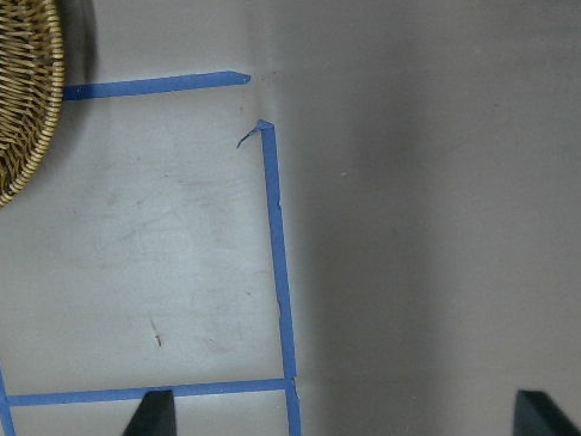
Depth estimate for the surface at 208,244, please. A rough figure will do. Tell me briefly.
Maybe 413 mm.
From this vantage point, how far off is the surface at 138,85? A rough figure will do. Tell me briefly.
Somewhere near 390 mm.
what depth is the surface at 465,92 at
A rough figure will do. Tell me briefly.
Around 386 mm.
